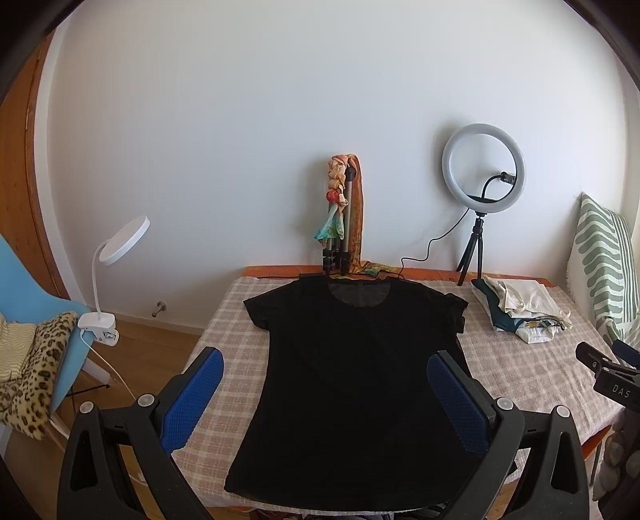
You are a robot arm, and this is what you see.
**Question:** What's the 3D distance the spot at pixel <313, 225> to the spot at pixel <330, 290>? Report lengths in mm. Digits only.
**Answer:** 199

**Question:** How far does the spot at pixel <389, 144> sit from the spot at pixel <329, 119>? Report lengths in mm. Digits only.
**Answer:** 167

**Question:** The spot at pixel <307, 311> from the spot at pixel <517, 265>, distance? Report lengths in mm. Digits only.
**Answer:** 781

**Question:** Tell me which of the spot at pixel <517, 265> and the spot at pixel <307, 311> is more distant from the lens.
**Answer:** spot at pixel <517, 265>

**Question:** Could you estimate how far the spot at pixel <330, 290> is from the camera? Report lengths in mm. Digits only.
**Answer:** 620

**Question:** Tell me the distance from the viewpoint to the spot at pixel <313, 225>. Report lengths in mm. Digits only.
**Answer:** 689

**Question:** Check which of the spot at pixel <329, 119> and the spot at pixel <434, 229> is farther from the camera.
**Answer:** spot at pixel <434, 229>

